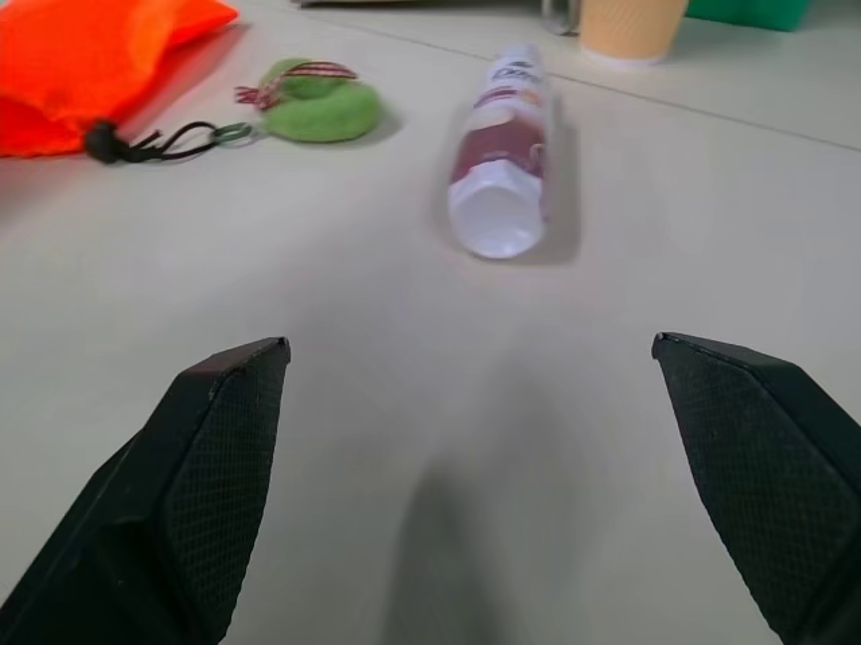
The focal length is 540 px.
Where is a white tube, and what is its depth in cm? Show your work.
Position in the image: (502, 203)
Endpoints: (458, 149), (548, 155)
Size in pixels = √((548 - 458)² + (155 - 149)²) = 90 px
Actual size ≈ 3.3 cm
Distance = focal length · actual size / size in pixels = 540 · 3.3 / 90 = 19.8 cm
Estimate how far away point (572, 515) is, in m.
0.122
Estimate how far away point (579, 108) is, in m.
0.276
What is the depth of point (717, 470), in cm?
8.1
